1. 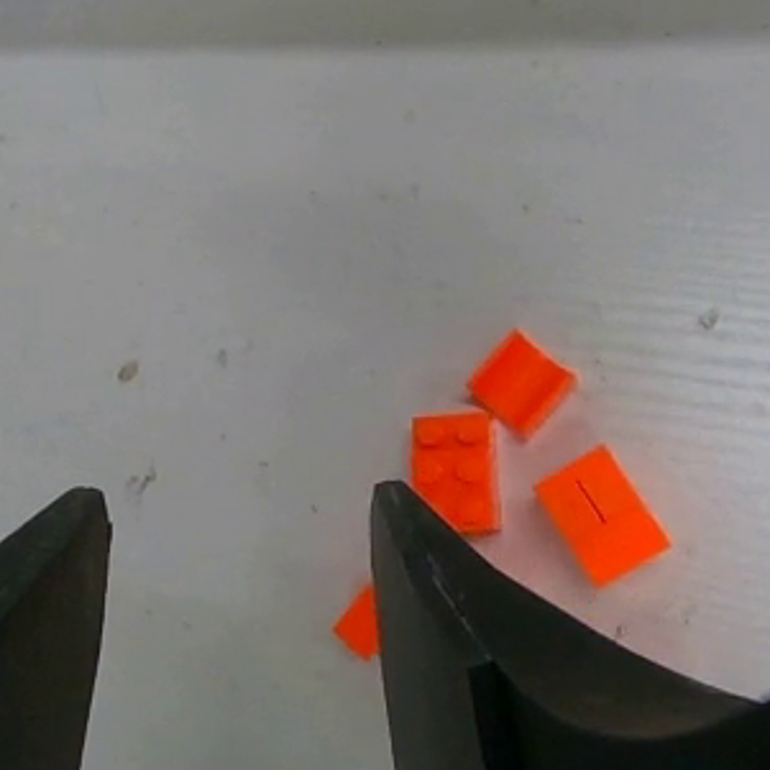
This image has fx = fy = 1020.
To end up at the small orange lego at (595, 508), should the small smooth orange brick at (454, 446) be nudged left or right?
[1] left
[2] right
[2] right
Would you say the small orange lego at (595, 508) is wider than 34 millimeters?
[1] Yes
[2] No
[2] No
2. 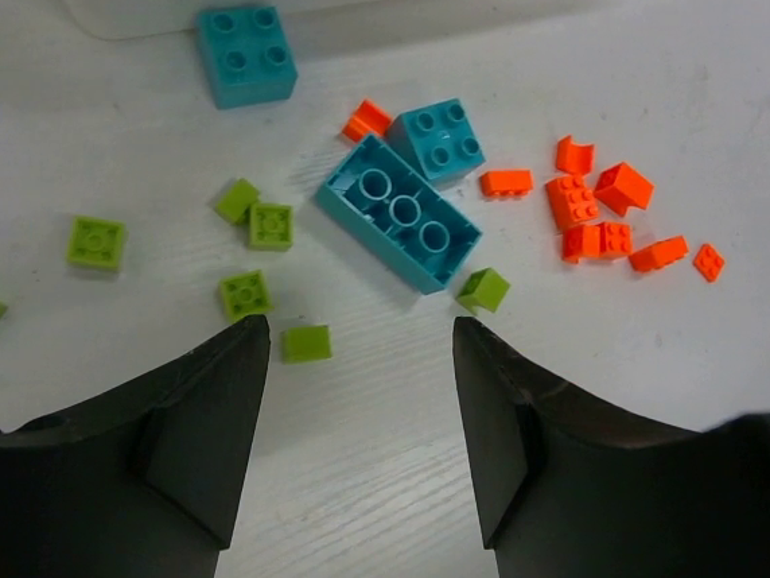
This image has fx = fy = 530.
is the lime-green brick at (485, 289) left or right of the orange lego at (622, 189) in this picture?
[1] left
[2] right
[1] left
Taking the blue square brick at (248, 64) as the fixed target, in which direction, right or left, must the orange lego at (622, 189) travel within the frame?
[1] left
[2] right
[1] left
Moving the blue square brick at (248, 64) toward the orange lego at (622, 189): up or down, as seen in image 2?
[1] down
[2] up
[1] down
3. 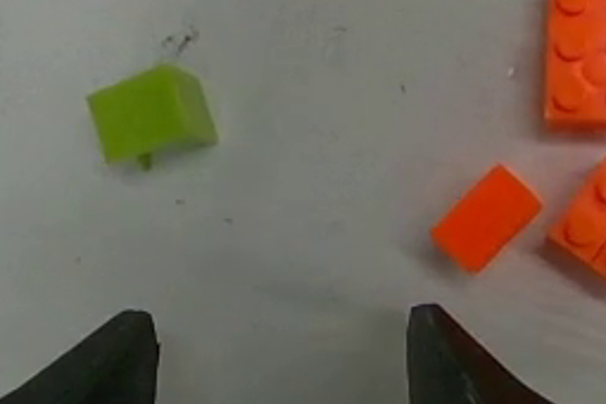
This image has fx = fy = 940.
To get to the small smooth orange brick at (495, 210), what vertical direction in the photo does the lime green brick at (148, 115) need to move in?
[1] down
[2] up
[1] down
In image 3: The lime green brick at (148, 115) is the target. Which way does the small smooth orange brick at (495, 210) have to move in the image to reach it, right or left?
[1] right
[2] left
[2] left
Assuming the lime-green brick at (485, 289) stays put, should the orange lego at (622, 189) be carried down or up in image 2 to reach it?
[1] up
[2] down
[2] down
